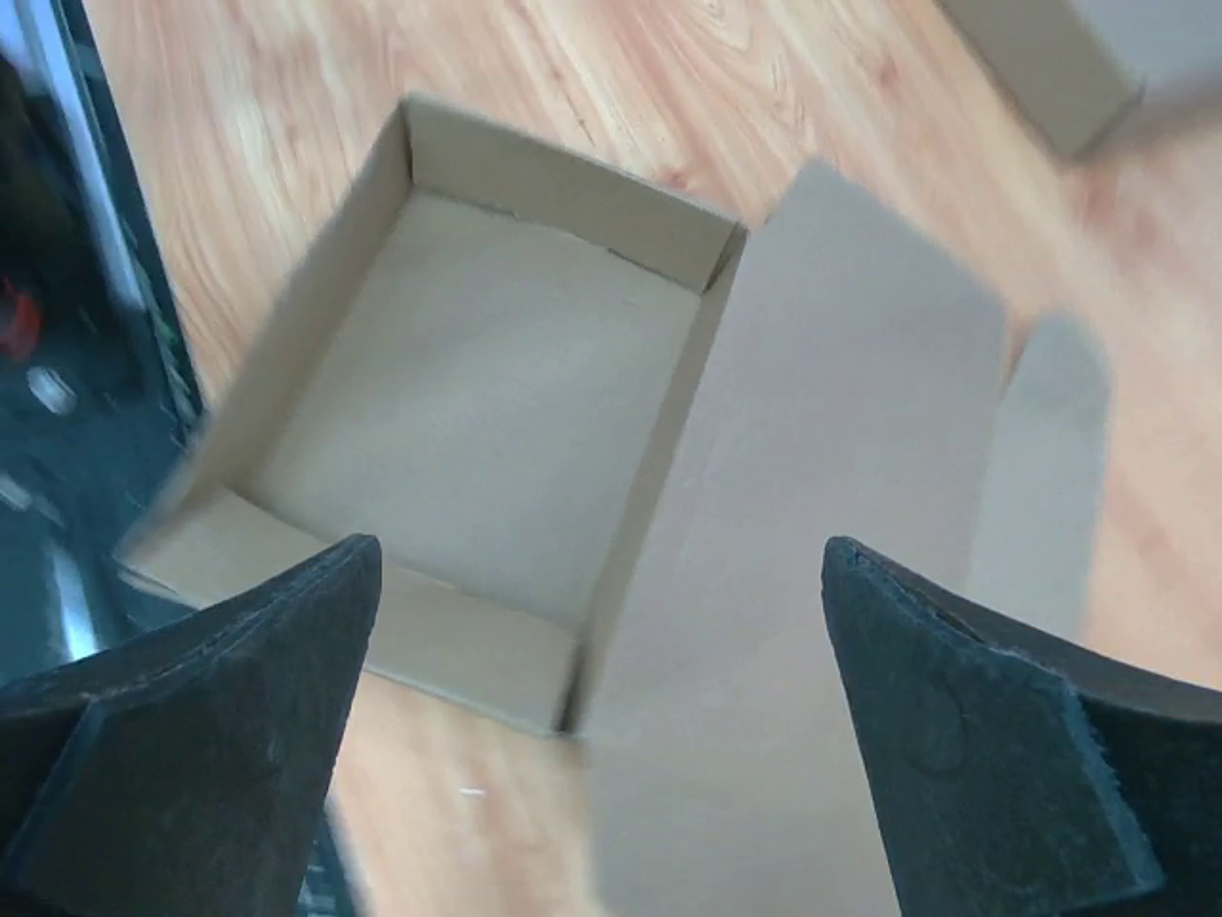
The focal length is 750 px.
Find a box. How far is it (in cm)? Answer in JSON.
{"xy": [1100, 71], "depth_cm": 43.7}
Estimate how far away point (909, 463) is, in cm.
40.4
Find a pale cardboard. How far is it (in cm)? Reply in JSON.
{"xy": [451, 386], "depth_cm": 39.1}
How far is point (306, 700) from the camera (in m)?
0.113
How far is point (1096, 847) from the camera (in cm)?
6.7
